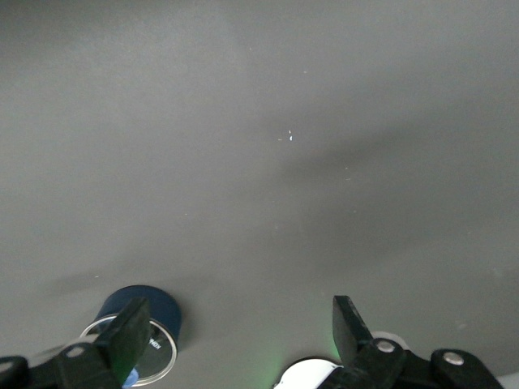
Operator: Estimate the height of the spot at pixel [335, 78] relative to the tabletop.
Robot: It's 0.000 m up.
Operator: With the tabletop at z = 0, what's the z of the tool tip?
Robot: I'd estimate 0.387 m.
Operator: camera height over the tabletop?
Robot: It's 0.515 m up.
